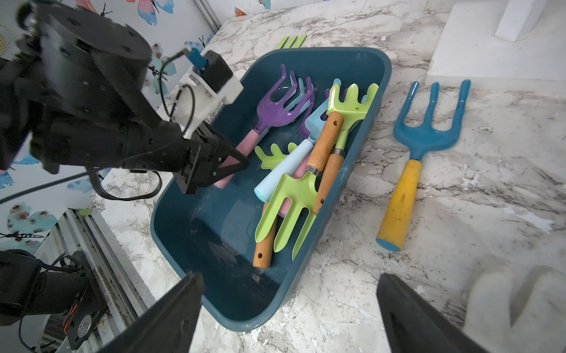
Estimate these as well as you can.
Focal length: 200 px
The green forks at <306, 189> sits 26.0 centimetres from the camera.
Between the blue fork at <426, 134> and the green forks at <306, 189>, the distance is 16.2 centimetres.
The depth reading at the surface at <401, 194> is 22.0 centimetres.
